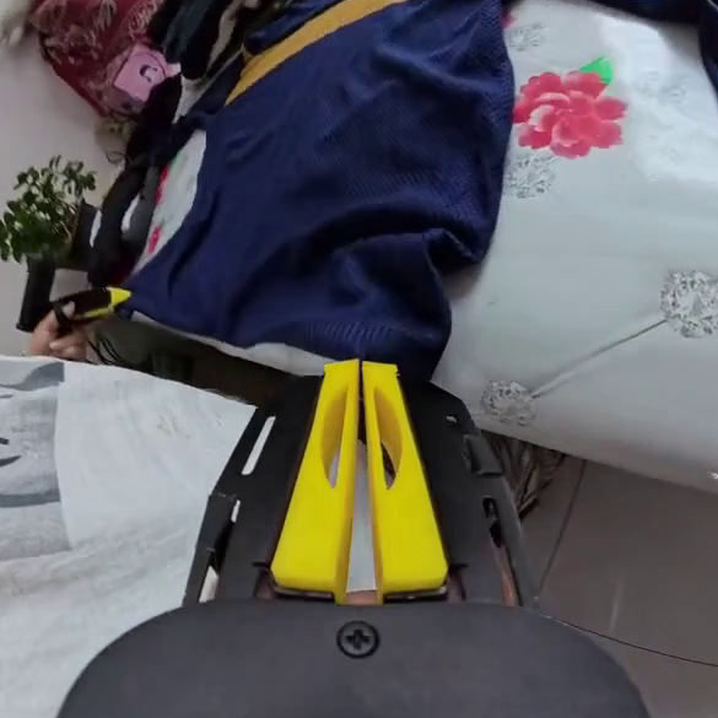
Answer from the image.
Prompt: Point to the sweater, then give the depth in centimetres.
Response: 344,165, 28.6 cm

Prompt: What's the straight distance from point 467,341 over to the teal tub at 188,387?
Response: No teal tub in this image.

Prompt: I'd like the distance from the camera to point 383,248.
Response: 23.2 cm.

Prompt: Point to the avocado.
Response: No avocado in view.

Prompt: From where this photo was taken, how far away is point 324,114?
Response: 32.1 cm.

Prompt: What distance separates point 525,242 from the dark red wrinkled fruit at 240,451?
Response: No dark red wrinkled fruit in this image.

